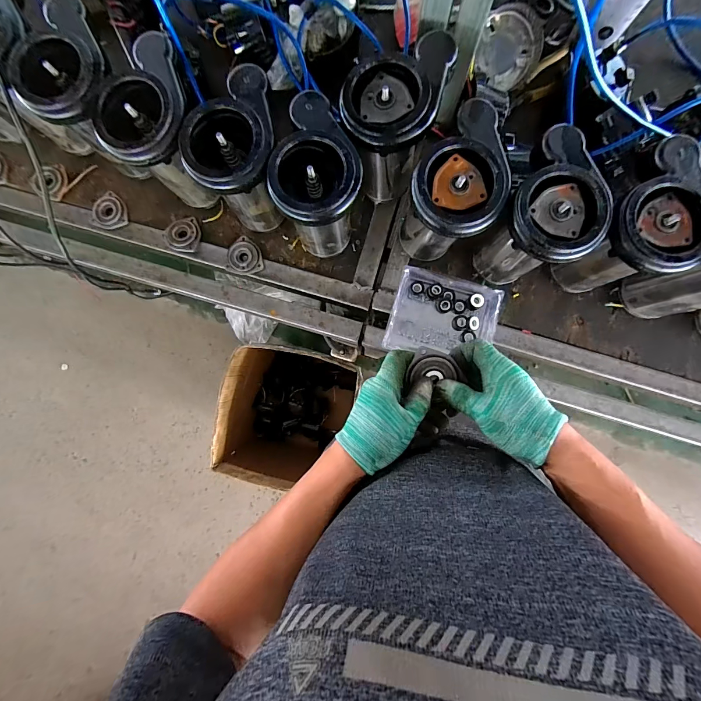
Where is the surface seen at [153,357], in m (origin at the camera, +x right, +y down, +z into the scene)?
(-0.850, 0.031, 1.426)

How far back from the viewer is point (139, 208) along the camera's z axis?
62.2cm

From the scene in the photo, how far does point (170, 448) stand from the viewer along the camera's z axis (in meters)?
1.387

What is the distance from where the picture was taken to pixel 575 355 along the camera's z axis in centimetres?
56.0

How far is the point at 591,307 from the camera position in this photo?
0.571 meters

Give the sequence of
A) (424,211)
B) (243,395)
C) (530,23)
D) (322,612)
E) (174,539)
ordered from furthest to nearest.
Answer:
(174,539)
(243,395)
(530,23)
(424,211)
(322,612)

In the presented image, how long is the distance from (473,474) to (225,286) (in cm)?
50.6

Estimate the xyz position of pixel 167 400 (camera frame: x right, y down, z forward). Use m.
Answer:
(-0.775, 0.213, 1.395)

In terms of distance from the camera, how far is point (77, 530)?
4.347ft

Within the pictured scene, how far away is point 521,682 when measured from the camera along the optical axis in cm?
16.5

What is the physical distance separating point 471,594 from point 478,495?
0.104 metres

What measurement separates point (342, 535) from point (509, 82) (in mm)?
725

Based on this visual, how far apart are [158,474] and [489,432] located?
4.647 feet

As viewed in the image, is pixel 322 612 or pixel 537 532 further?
pixel 537 532

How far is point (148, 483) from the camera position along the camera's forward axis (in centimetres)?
134.6

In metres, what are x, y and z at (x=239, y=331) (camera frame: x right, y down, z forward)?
(-0.467, -0.079, 1.381)

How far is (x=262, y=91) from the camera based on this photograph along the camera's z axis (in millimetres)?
436

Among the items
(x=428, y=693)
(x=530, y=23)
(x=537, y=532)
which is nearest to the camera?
(x=428, y=693)

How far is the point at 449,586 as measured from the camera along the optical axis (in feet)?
0.723

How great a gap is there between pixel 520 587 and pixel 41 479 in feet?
6.013

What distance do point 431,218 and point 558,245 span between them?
15.6 cm

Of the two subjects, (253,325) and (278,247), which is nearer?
(278,247)
